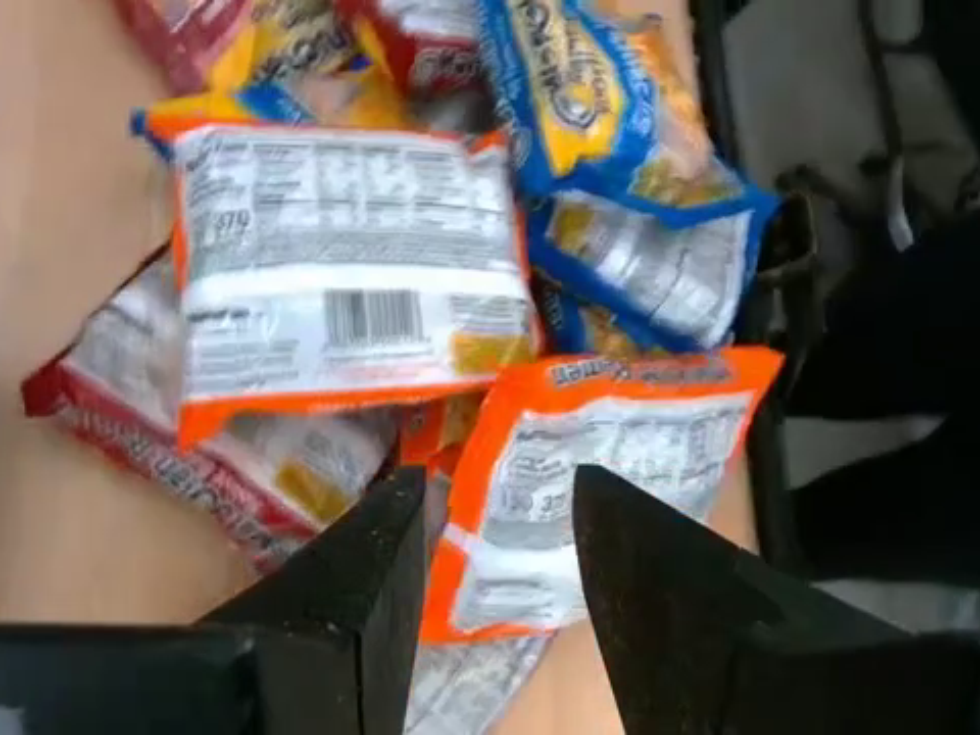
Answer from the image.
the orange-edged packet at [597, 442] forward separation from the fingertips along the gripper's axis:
11.1 cm
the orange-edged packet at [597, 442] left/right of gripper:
Right
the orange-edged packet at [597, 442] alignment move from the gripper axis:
Right 4.5 cm, down 4.5 cm
